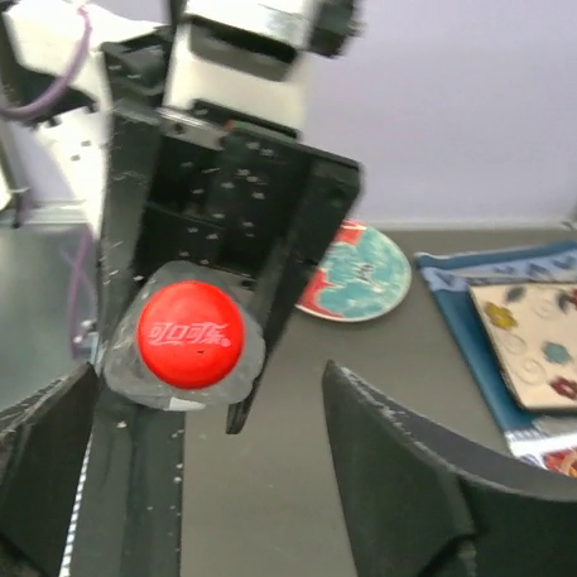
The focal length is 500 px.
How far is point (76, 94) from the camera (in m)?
0.506
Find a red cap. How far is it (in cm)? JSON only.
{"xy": [190, 337], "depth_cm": 12.9}
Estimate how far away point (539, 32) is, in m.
0.673
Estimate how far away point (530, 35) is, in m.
0.676
